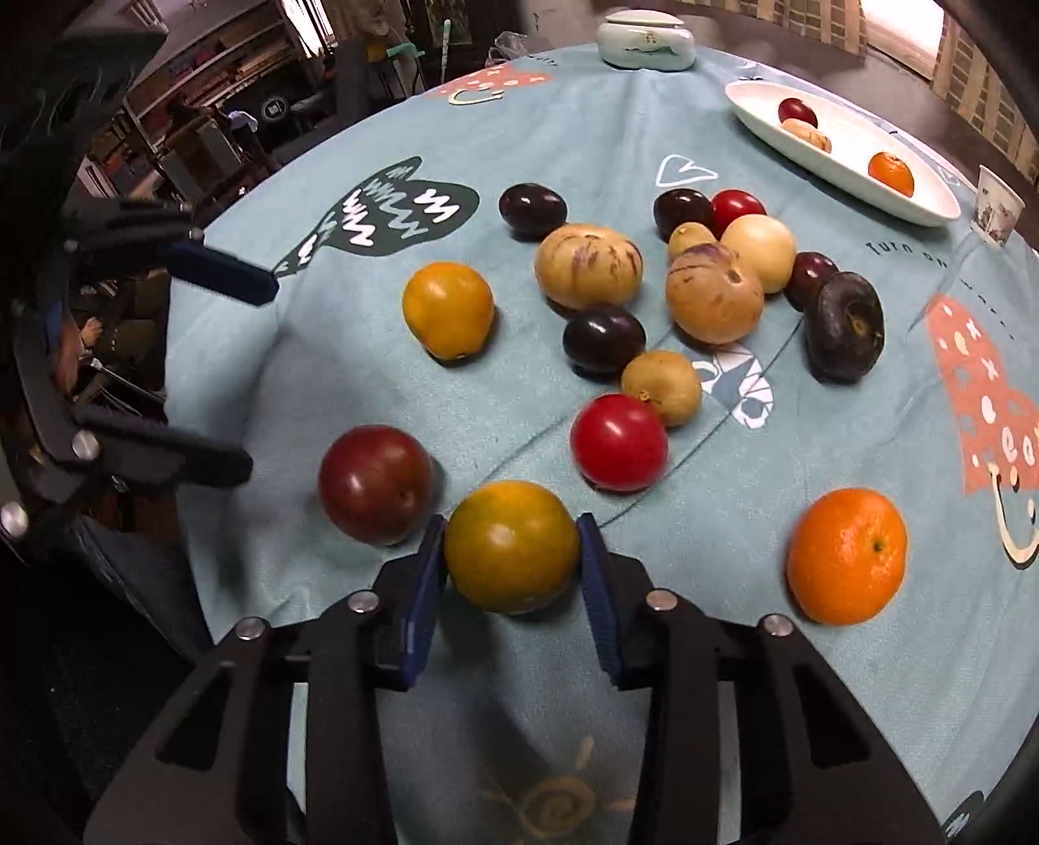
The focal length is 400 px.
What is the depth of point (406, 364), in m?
0.17
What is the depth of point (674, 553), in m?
0.12
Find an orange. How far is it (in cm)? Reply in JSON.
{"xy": [510, 538], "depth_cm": 9.5}
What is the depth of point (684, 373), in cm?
12.3
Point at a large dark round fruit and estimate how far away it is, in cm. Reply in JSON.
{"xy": [376, 473], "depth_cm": 11.5}
